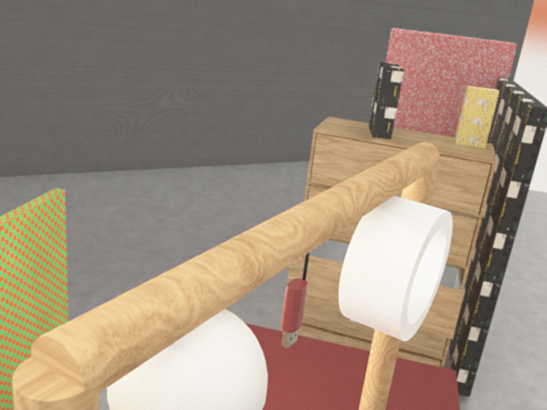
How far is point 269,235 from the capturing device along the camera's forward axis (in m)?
0.283

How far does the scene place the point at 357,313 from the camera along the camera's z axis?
41.7 cm

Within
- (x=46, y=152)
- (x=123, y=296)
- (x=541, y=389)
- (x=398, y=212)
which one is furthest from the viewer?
(x=46, y=152)

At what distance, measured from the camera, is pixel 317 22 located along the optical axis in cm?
397.8

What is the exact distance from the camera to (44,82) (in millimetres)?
3293

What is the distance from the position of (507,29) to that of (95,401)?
17.469 ft

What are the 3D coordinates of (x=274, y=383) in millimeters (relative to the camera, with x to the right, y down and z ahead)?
(2, 293, 933)

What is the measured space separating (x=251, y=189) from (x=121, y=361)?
3453 mm

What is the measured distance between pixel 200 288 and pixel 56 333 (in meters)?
0.062

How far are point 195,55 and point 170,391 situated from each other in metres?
3.613

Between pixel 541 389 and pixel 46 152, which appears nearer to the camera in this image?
pixel 541 389

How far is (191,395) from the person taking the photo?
226 millimetres

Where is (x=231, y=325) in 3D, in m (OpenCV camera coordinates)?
(-0.019, 0.053, 0.250)

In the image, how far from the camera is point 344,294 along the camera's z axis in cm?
41.2

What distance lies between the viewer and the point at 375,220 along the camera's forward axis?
40.6 cm

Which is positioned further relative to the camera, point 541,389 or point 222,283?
point 541,389

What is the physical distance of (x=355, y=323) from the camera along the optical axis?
1861mm
